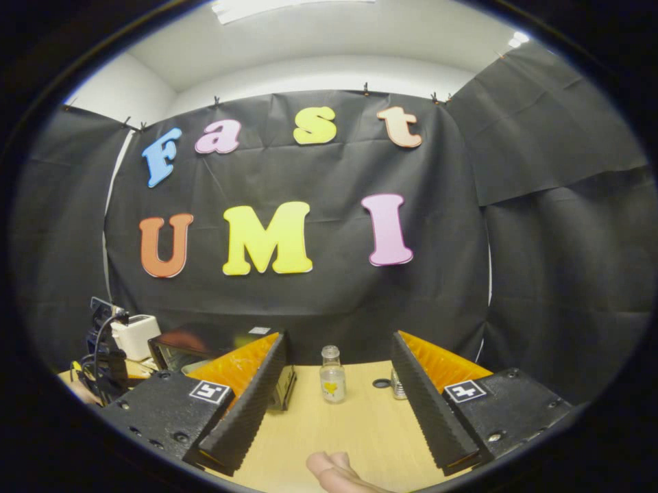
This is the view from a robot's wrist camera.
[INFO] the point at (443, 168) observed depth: 83.9 cm
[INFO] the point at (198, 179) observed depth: 82.4 cm
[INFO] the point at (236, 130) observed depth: 85.2 cm
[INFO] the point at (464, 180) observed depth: 81.9 cm
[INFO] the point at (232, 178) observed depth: 83.1 cm
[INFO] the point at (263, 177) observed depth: 83.6 cm
